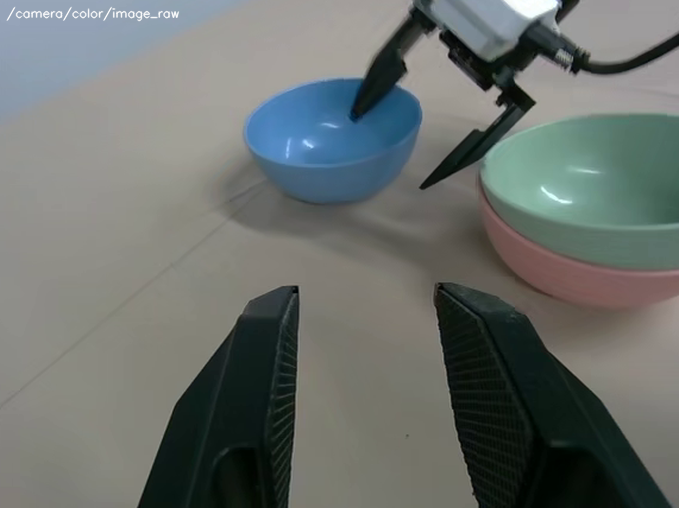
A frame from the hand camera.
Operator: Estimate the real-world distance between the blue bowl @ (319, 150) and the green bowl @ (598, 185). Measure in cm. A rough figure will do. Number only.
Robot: 21
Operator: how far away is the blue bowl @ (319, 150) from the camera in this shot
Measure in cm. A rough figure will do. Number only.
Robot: 40
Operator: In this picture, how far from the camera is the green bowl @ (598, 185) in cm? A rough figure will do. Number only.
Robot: 31
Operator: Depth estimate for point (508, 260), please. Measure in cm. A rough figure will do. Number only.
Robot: 26
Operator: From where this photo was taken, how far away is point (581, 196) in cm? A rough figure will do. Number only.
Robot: 31
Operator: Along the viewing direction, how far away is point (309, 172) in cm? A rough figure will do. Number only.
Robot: 31
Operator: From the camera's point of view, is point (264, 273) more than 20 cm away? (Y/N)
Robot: Y
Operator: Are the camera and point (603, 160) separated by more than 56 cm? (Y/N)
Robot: N
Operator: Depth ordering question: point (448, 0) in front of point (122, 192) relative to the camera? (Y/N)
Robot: Y
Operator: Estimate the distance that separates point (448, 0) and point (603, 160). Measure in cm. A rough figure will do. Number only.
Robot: 15
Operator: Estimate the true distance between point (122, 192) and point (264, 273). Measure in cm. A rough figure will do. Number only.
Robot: 18
